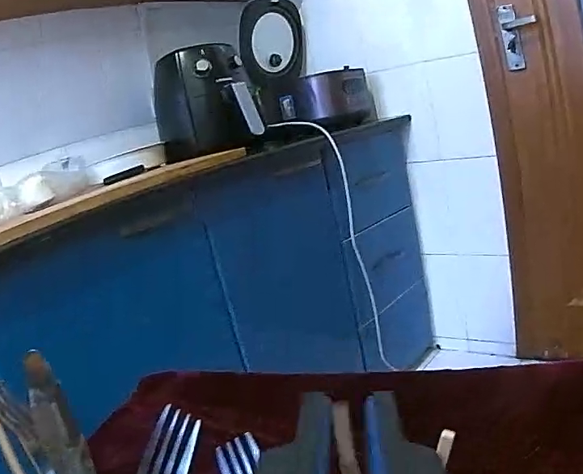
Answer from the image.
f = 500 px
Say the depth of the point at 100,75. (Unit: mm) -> Approximately 1276 mm.
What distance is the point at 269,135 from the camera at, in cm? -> Approximately 125.5 cm.
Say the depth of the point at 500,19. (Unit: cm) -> Approximately 113.5 cm.
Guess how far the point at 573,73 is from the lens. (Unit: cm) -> Approximately 105.9 cm.
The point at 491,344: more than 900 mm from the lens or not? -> Yes.
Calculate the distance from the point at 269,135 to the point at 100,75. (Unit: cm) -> Approximately 52.3 cm.
